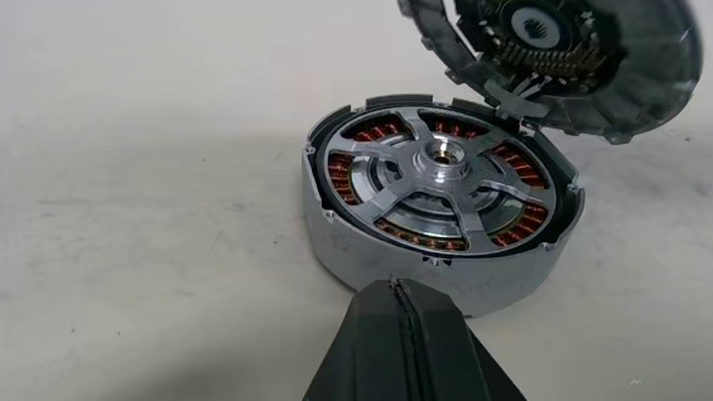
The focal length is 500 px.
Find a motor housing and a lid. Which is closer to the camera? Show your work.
Motor housing: at (348, 241), depth ≈ 14.6 cm
Lid: at (635, 43), depth ≈ 12.2 cm
Compare the depths: 12.2 < 14.6
Closer: lid
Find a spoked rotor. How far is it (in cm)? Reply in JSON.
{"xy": [439, 164], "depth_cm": 16.7}
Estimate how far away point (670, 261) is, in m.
0.180
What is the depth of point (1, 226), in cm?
16.9
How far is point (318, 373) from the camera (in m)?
0.076
